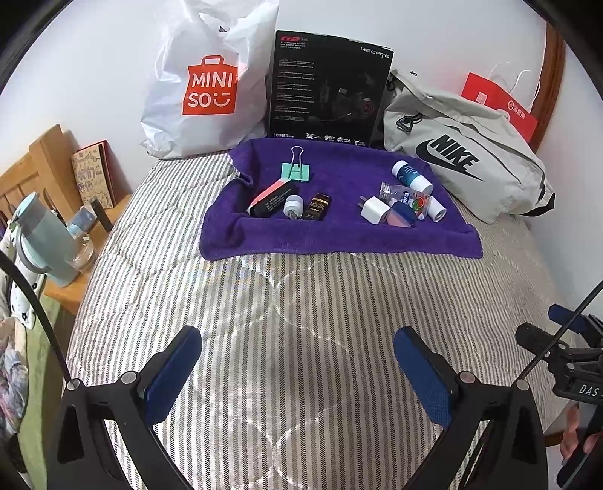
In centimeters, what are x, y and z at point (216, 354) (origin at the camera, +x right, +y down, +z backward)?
(-7.3, 8.3, -18.7)

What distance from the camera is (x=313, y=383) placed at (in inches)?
7.08

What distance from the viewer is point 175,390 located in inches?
2.89

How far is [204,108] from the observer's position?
0.287 meters

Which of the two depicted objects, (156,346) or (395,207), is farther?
(395,207)

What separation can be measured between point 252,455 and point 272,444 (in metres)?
0.020

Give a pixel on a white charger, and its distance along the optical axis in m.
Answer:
(372, 209), 0.281 m

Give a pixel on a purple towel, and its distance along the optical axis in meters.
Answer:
(339,234), 0.246 meters

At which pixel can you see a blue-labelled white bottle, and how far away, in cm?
[410, 175], 34.1 cm

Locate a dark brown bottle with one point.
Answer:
[319, 206]

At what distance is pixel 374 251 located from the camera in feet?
0.887

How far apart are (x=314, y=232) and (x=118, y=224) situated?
29.0cm

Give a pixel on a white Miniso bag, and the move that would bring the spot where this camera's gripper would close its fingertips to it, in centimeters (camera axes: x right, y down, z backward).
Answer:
(203, 87), offset (-14.5, -30.2, -12.8)

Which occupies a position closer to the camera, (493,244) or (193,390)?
(193,390)

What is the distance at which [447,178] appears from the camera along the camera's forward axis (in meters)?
0.356

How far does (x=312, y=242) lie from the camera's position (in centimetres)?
25.2

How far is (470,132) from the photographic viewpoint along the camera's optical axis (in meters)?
0.297

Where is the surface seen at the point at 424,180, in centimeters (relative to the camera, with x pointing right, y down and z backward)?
(21.0, -13.5, -32.8)

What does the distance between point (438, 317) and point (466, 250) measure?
127 millimetres

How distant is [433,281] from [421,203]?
0.117 meters

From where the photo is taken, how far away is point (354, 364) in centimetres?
19.3

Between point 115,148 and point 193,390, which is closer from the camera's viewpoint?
point 193,390

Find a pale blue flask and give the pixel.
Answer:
[45,241]
